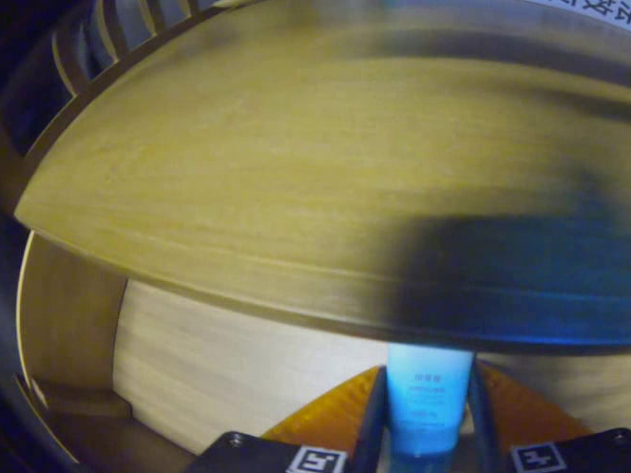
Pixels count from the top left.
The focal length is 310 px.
So which is further, the light blue squeeze tube at [427, 414] or the open wooden drawer at [222, 367]?
Options: the light blue squeeze tube | the open wooden drawer
the open wooden drawer
Pixel [208, 354]: less than 9cm from camera?
Options: Yes | No
No
Which is the more distant of pixel [356, 346] and pixel [459, 383]?
Options: pixel [459, 383] | pixel [356, 346]
pixel [356, 346]
Where along the depth axis is pixel [206, 435], counting from the camera?
Options: 18.2cm | 36.1cm | 9.1cm
18.2cm
